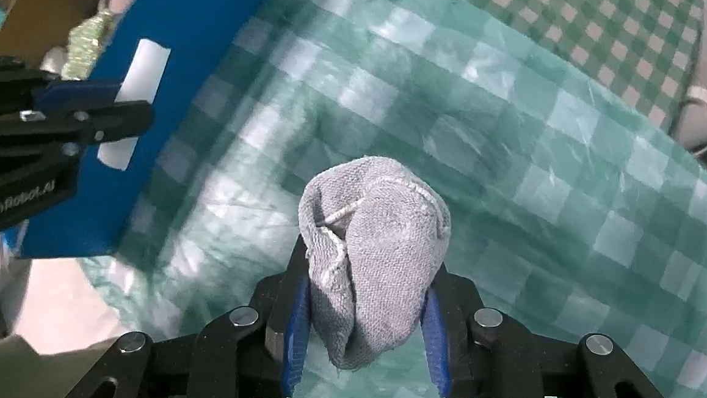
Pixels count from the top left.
Operator: Grasp planning: width of the grey terry-textured sock-like cloth seen at (375, 229), in centimeters?
Robot: Around 3.8 cm
